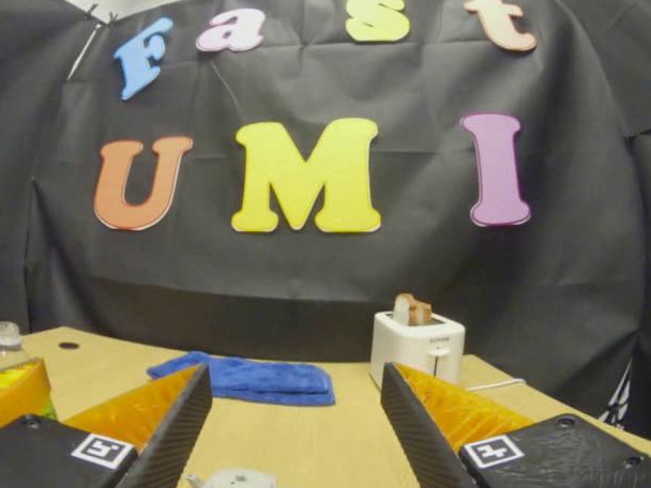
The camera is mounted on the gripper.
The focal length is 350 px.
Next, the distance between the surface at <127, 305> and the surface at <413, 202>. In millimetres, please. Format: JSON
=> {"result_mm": 792}
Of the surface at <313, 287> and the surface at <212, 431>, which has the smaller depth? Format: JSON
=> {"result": "surface at <212, 431>"}
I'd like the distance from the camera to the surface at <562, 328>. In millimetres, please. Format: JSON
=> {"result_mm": 667}
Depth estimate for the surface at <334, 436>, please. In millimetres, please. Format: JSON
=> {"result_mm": 438}
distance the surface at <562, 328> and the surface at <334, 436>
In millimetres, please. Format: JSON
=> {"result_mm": 620}
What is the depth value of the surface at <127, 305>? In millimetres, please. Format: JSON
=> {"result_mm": 796}
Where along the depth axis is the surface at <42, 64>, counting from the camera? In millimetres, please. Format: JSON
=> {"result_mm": 733}
